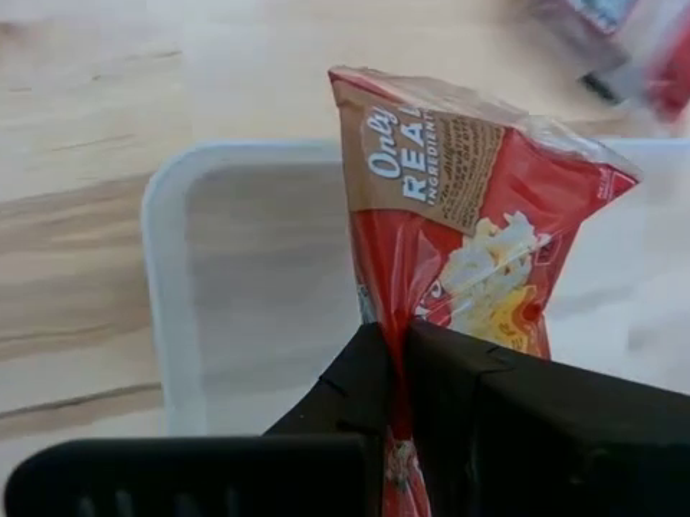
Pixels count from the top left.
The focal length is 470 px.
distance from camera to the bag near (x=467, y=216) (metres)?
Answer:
Approx. 0.117 m
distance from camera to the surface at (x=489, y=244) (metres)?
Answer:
Approx. 0.121 m
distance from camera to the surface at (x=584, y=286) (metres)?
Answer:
Approx. 0.251 m
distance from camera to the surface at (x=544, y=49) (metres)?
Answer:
Approx. 0.205 m
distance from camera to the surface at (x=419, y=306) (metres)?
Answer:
Approx. 0.109 m
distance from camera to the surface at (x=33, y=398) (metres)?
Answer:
Approx. 0.178 m
